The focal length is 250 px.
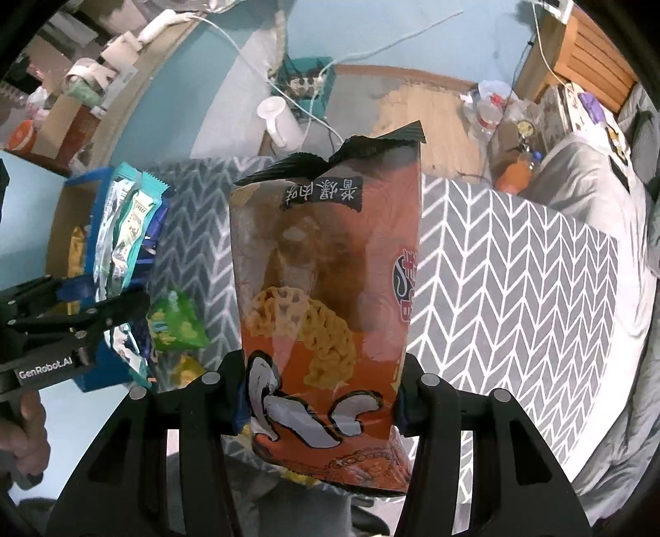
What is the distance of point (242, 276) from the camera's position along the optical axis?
8.4 centimetres

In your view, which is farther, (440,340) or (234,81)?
(234,81)

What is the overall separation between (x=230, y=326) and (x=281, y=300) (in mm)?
228

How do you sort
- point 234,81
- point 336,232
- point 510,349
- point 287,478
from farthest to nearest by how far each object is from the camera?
point 234,81 → point 287,478 → point 510,349 → point 336,232

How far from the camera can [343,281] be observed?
0.074 metres

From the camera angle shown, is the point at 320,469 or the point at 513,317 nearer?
the point at 320,469

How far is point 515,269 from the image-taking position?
0.705 ft

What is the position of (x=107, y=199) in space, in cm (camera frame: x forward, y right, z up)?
(13.2, -15.3, 4.9)

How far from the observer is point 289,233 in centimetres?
7.7

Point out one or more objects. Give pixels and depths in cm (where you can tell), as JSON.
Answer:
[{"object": "white cup", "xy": [280, 120], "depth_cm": 86.3}, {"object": "small green snack pack", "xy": [177, 322], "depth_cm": 26.9}, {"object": "blue box", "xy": [83, 181]}, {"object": "teal crate", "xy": [305, 78], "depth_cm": 101.5}, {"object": "teal packet", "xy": [123, 231]}, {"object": "orange chip bag", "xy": [325, 298], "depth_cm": 7.5}]

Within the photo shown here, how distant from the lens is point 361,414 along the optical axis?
0.076m

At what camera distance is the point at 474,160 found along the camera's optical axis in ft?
2.927

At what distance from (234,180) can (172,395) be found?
0.924 feet

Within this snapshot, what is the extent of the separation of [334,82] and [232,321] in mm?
1316

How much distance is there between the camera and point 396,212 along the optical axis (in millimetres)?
71

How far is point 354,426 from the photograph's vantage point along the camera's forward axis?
77 millimetres

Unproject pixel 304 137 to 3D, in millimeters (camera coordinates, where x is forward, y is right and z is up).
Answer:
(1066, -65, 598)

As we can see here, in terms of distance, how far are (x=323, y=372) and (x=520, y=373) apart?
0.267 metres
